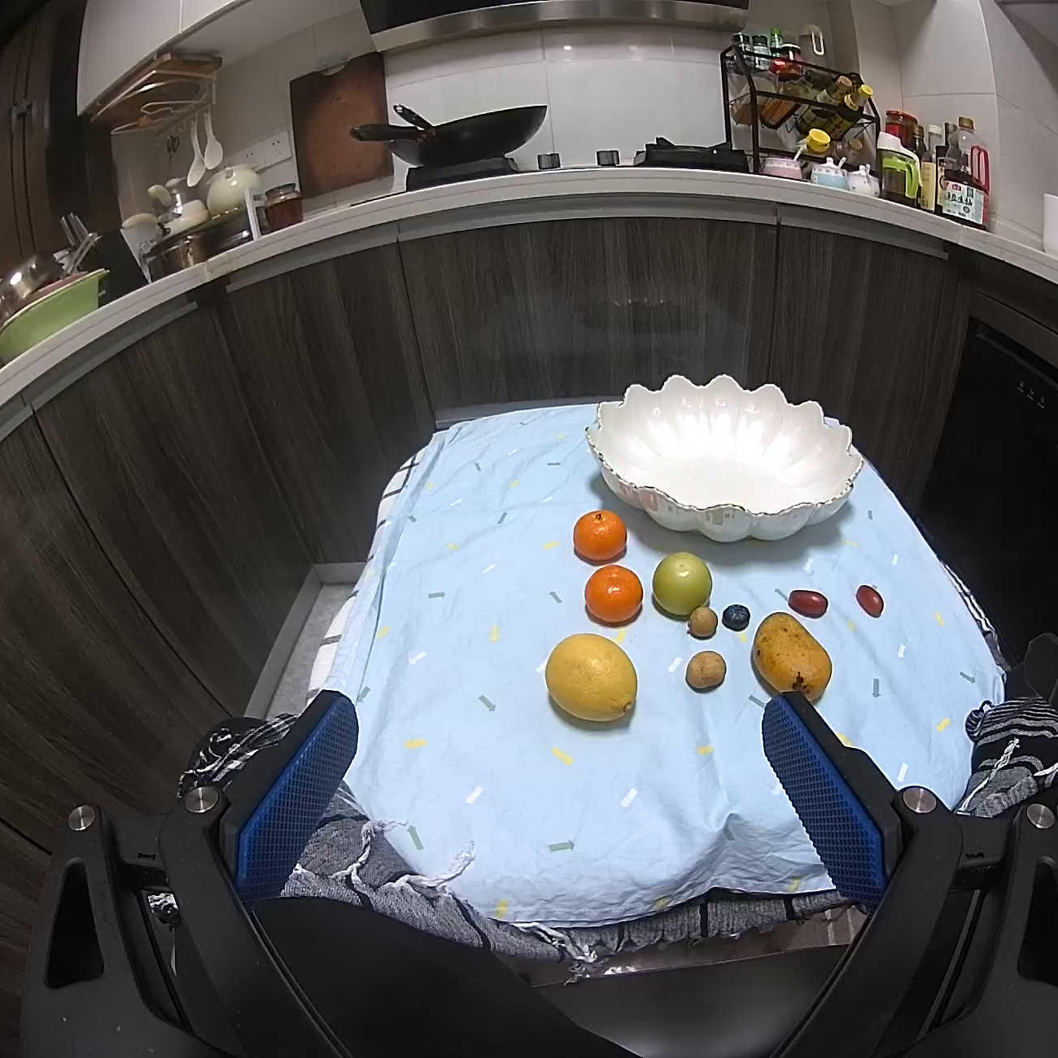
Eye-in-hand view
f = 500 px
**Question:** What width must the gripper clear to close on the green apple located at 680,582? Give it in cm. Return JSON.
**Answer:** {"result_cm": 4.9}

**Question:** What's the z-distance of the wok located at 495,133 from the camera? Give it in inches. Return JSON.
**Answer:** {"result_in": 27.0}

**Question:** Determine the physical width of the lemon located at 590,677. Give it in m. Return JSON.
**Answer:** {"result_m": 0.057}

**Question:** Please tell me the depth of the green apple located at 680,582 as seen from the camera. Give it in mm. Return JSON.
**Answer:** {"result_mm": 374}

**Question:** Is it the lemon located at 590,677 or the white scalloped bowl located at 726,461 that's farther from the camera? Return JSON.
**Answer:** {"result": "white scalloped bowl"}

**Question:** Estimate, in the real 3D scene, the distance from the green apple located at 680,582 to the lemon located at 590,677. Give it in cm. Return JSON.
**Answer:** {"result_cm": 11.8}

